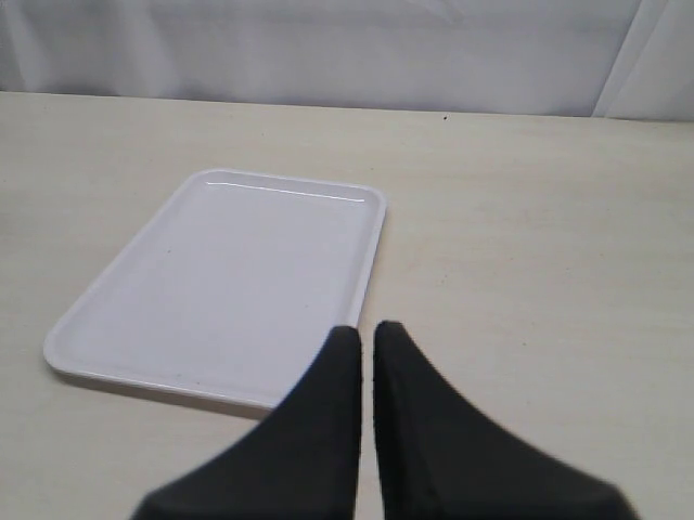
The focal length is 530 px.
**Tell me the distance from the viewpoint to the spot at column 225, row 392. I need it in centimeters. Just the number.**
30.6

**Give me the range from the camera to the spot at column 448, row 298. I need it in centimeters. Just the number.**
37.8

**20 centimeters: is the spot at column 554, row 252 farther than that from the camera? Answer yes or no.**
yes

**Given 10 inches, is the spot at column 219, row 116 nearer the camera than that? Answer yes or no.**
no

